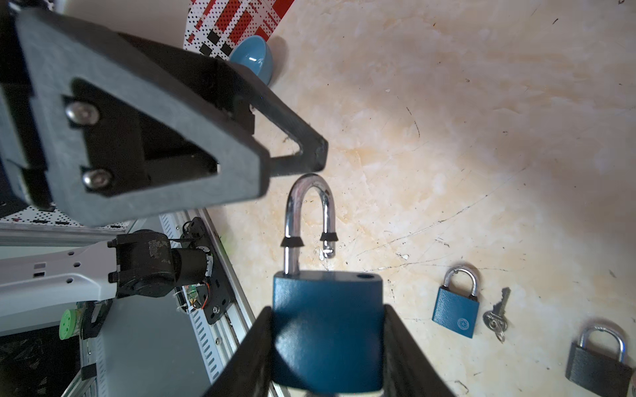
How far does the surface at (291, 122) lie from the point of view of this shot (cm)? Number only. 11.1
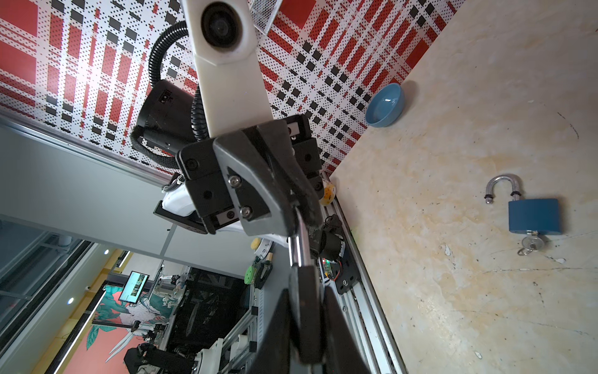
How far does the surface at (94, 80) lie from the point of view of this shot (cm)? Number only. 55.2
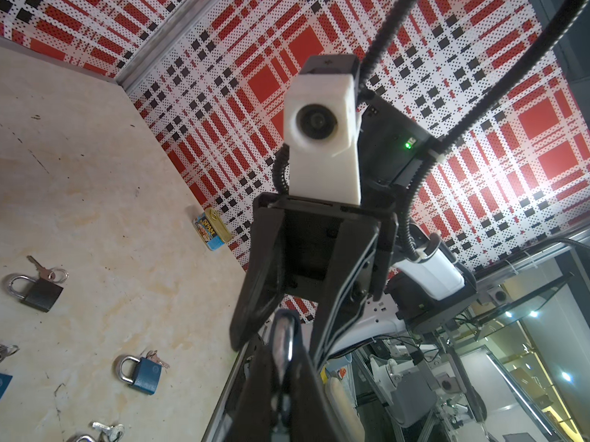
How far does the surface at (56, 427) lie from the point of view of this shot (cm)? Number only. 25.1
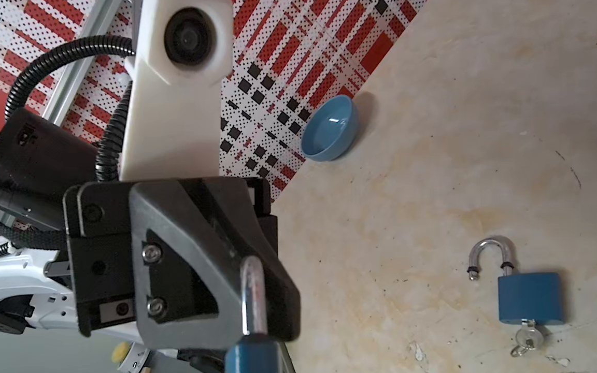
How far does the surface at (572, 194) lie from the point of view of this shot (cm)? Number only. 35.8
